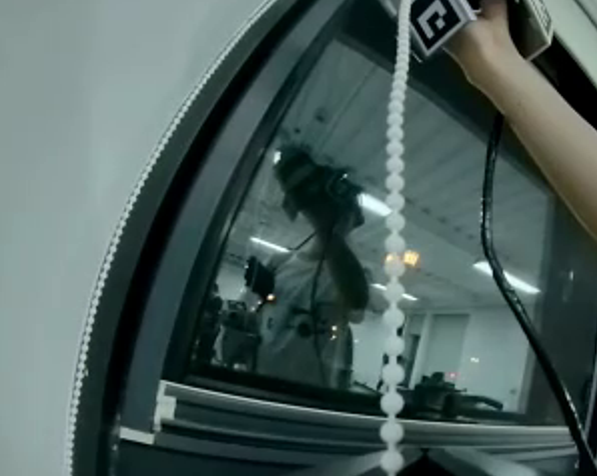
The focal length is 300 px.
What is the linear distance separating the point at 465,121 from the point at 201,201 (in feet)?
1.42

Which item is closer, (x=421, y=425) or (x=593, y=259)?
(x=421, y=425)

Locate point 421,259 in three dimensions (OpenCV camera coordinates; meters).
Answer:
(0.160, 0.024, 0.380)

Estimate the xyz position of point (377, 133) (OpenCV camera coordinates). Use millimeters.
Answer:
(99, -146, 408)

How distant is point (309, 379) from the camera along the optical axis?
1.005 feet

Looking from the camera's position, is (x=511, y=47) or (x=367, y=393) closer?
(x=511, y=47)

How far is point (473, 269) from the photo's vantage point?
0.39 meters

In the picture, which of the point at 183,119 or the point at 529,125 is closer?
the point at 529,125

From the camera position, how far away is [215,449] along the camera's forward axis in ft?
0.84

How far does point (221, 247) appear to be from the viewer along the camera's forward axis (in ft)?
1.04

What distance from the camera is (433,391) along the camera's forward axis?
33.0 centimetres

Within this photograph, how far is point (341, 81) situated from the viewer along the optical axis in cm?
41.2

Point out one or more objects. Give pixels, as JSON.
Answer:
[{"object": "chain", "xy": [391, 297]}]

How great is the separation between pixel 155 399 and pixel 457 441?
0.35 meters

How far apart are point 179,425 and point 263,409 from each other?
0.08 meters

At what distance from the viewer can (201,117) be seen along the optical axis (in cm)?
30.4

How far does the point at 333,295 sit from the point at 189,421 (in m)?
0.19

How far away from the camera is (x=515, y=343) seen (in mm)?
373
